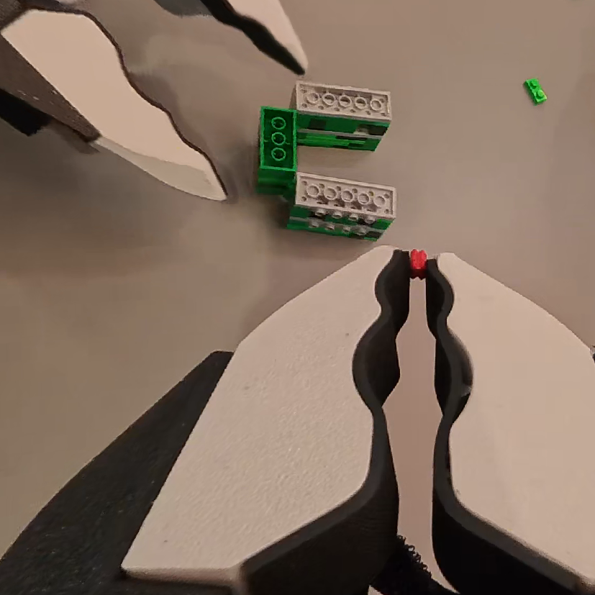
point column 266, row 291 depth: 29.3 centimetres
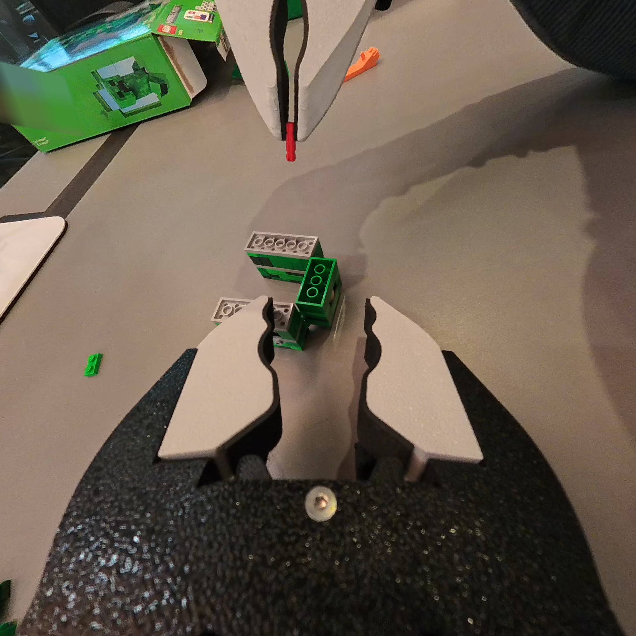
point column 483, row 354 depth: 14.5 centimetres
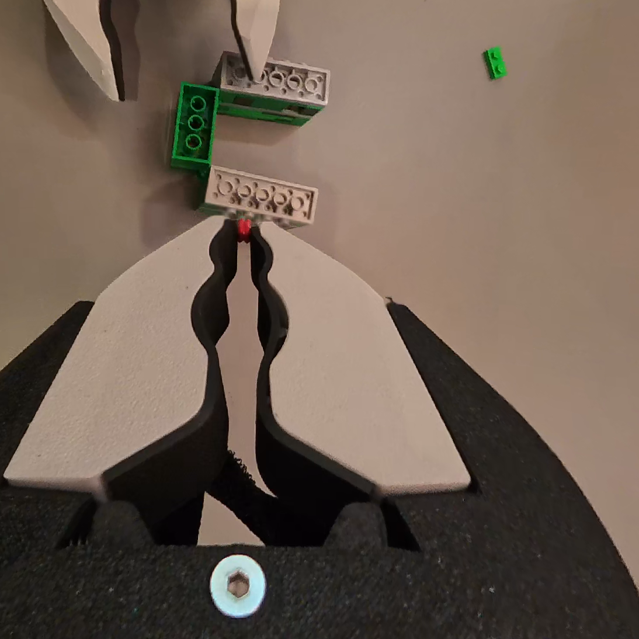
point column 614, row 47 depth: 29.6 centimetres
